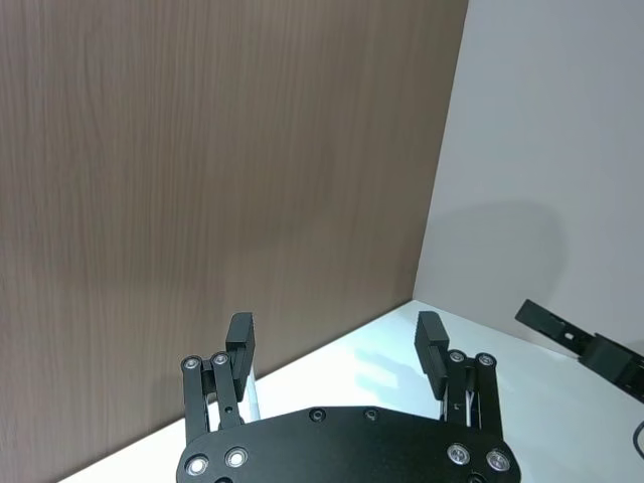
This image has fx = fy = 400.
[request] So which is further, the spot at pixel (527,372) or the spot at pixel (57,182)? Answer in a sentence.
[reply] Of the spot at pixel (527,372) and the spot at pixel (57,182), the one with the larger depth is the spot at pixel (527,372).
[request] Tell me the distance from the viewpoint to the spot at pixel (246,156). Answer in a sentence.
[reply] Along the camera's viewing axis, the spot at pixel (246,156) is 414 mm out.
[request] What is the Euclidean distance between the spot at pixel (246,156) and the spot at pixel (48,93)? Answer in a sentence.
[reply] The spot at pixel (246,156) and the spot at pixel (48,93) are 183 mm apart.
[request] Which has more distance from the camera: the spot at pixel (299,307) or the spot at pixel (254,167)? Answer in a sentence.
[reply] From the camera's viewpoint, the farther of the spot at pixel (254,167) and the spot at pixel (299,307) is the spot at pixel (299,307).
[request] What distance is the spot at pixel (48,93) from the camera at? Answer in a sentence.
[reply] Judging by eye, the spot at pixel (48,93) is 263 mm from the camera.
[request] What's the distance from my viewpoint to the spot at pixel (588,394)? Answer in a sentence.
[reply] From the viewpoint of this photo, the spot at pixel (588,394) is 639 mm away.
